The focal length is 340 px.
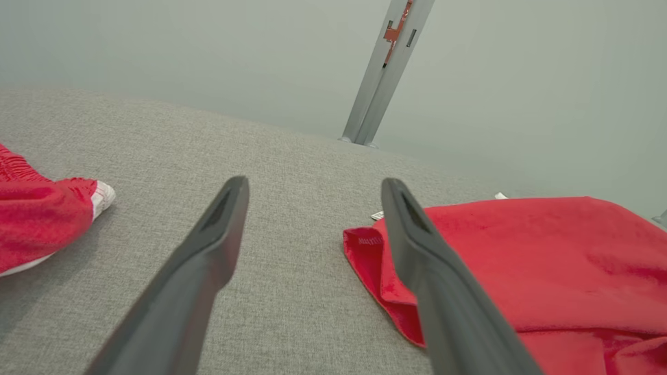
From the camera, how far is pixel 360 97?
2.389 feet

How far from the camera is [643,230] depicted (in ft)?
1.238

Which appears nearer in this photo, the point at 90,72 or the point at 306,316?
the point at 306,316

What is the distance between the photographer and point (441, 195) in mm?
398

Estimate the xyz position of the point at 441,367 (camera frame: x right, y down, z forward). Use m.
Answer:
(0.021, 0.035, 0.068)

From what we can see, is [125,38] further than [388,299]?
Yes

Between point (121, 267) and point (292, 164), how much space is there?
191 mm

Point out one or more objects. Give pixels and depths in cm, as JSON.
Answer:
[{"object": "shirt", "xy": [550, 264], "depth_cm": 32.8}]

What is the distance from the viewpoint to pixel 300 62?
2.180ft

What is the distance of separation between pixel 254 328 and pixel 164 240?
0.087 meters

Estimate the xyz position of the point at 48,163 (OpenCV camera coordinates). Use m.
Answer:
(-0.226, -0.019, 0.241)

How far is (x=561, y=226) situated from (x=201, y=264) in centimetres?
38.8

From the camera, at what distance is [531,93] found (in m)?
0.772

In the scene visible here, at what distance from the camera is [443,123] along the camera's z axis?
0.790 metres

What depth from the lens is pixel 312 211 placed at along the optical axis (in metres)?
0.293

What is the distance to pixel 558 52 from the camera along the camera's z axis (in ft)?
2.373

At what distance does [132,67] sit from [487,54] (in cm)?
72.9

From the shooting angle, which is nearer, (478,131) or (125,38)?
(125,38)
